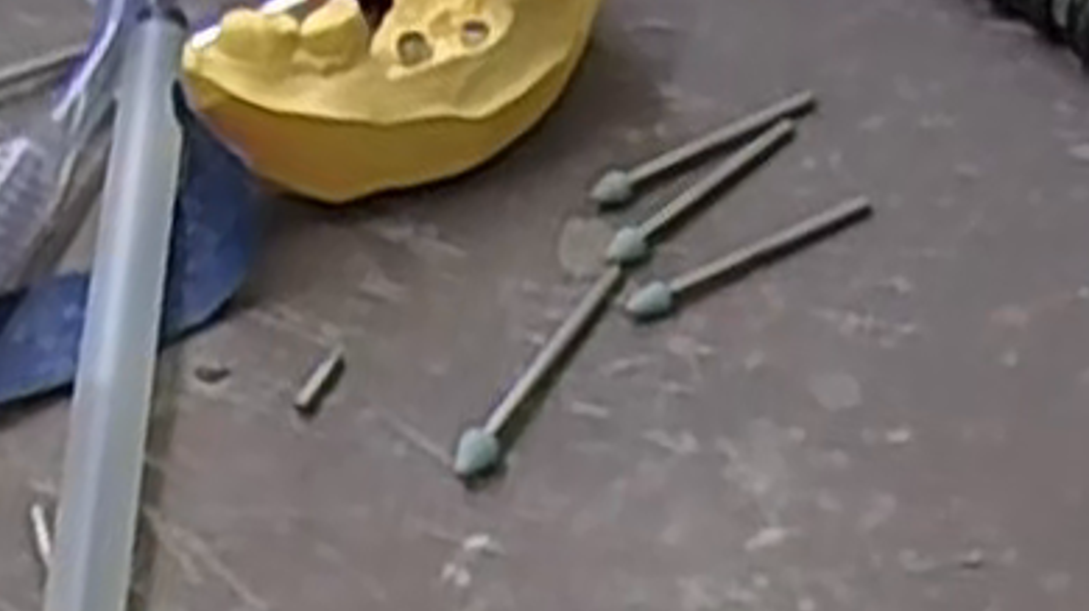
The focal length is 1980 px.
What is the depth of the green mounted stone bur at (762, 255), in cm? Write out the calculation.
Edges: (626, 312), (872, 211)
Actual span ≈ 3.8 cm
Span in pixels = √((872 - 626)² + (312 - 211)²) = 266 px
Distance from the camera = focal length × actual span / span in pixels = 1980 × 3.8 / 266 = 28.3 cm
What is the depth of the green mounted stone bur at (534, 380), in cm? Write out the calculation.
Edges: (618, 266), (458, 479)
Actual span ≈ 3.6 cm
Span in pixels = √((618 - 458)² + (479 - 266)²) = 266 px
Distance from the camera = focal length × actual span / span in pixels = 1980 × 3.6 / 266 = 26.8 cm
